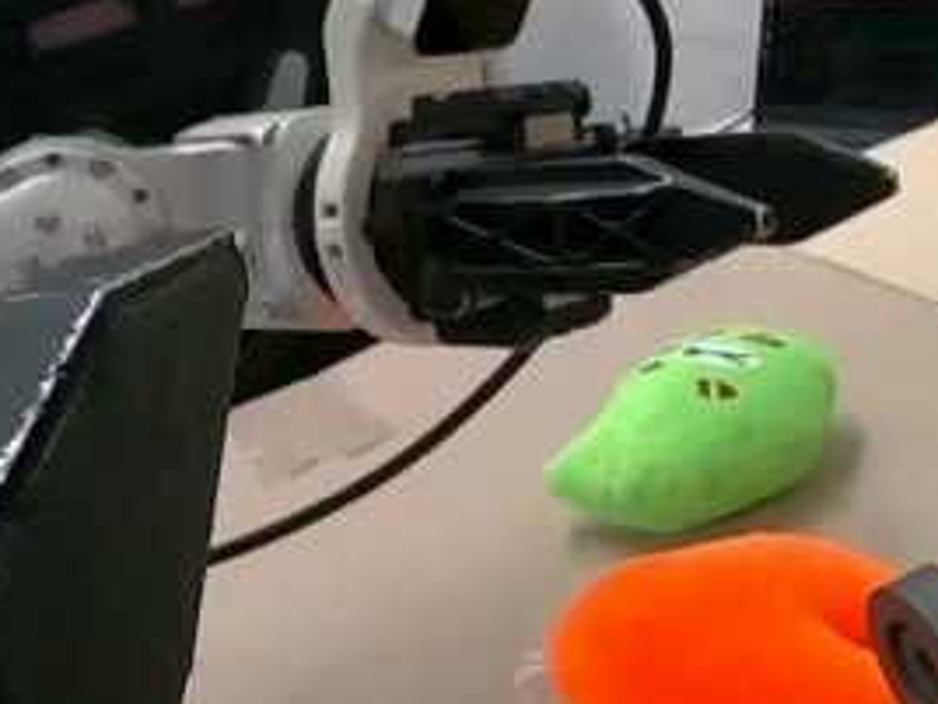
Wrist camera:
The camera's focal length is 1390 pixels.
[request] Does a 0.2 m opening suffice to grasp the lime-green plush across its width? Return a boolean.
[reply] true
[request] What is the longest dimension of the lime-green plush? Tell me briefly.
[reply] The actual length of the lime-green plush is close to 0.110 m.
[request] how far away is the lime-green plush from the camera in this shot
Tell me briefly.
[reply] The depth of the lime-green plush is 0.466 m.
